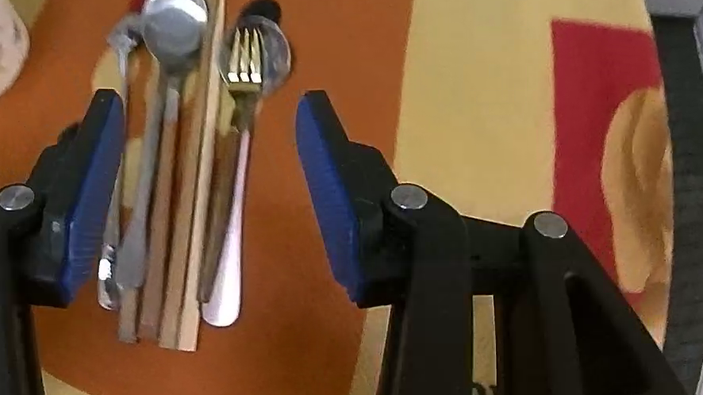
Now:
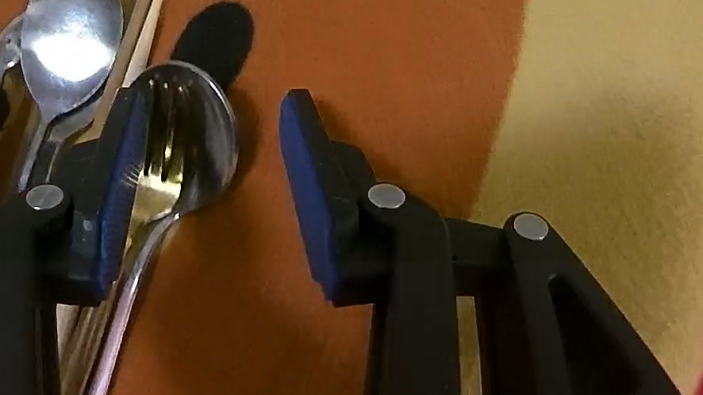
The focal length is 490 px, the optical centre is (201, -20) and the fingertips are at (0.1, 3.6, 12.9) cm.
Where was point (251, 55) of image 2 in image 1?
[282, 20]
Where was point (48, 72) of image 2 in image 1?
[167, 43]
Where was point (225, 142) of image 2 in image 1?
[282, 53]
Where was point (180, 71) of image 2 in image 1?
[250, 21]
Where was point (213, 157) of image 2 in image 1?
[278, 62]
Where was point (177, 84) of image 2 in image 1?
[250, 27]
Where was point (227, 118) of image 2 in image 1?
[282, 40]
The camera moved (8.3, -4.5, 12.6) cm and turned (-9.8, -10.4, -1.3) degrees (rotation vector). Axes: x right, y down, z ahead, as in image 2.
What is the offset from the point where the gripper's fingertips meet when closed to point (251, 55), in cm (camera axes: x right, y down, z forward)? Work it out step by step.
Same point in image 1: (282, 20)
Lens distortion: small
Without the rotation = (282, 20) rotated by (9.8, 10.4, 1.3) degrees = (378, -61)
Shift in x = 378 - 251 = 127 px
Pixels from centre = 378 - 201 = 177 px
Depth = (focal length × move right - pixels from centre × move ahead) / shift = (490 × 8.3 - 177 × 12.6) / 127 = (4067 - 2230.2) / 127 = 1836.8 / 127 = 14.5 cm
Right of the camera = (x - centre x) × depth / focal length = (251 - 201) × 14.5 / 490 = 1.5 cm
Down from the camera = (y - centre y) × depth / focal length = (55 - (-20)) × 14.5 / 490 = 2.2 cm
Offset = (right, down, depth) - fingertips = (1.5, 2.2, 14.5) - (0.1, 3.6, 12.9) = (1.4, -1.4, 1.6) cm
Between the fingers? no
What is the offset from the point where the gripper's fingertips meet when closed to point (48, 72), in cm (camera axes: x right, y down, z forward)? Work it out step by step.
Same point in image 1: (167, 43)
Lens distortion: small
Without the rotation = (167, 43) rotated by (9.8, 10.4, 1.3) degrees = (256, -41)
Shift in x = 256 - 48 = 208 px
Pixels from centre = 256 - 201 = 55 px
Depth = (focal length × move right - pixels from centre × move ahead) / shift = (490 × 8.3 - 55 × 12.6) / 208 = (4067 - 693) / 208 = 3374 / 208 = 16.2 cm
Right of the camera ≈ -5.3 cm
Down from the camera ≈ 3.2 cm
Offset = (right, down, depth) - fingertips = (-5.3, 3.2, 16.2) - (0.1, 3.6, 12.9) = (-5.4, -0.4, 3.3) cm
Between the fingers? no
